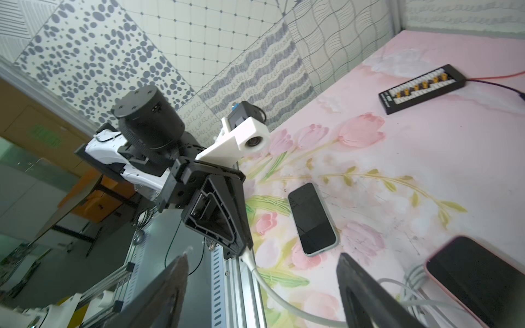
* **the pink-cased phone near column 449, row 293 distance (gripper tips) (cm):** 28.8
